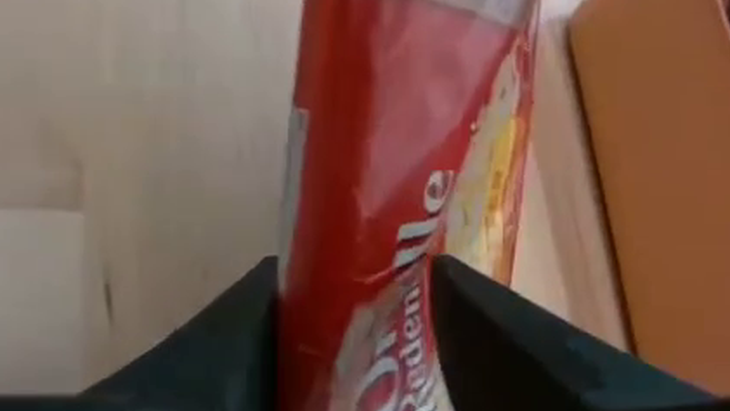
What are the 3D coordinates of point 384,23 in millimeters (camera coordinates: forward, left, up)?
(78, -3, 26)

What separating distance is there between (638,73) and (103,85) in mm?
252

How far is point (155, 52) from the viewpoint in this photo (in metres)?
0.149

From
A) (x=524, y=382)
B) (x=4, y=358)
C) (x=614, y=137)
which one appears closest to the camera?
(x=524, y=382)

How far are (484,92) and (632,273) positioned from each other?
212 mm

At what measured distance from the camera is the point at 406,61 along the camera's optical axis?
0.083 m

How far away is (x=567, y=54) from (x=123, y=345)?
29.5 cm

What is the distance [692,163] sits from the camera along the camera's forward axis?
261mm

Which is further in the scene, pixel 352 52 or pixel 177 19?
pixel 177 19

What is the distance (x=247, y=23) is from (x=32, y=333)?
11.0 centimetres

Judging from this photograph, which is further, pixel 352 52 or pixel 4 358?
pixel 4 358

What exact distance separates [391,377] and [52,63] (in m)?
0.106

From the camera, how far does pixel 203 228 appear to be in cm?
14.6

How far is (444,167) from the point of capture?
9.8 centimetres

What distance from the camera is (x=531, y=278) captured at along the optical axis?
24.7 cm

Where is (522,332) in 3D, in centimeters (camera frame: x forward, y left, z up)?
(7.6, -2.0, -1.6)

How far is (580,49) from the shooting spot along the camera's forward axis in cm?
31.6

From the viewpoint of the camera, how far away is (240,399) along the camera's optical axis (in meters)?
0.063

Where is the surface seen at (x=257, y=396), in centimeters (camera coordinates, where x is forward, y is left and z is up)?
(7.4, 1.4, -2.5)

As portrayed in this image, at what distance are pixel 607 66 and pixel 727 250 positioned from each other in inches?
4.24

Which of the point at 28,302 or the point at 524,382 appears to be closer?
the point at 524,382

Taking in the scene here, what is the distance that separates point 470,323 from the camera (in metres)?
0.088

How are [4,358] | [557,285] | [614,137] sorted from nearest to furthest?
[4,358]
[557,285]
[614,137]
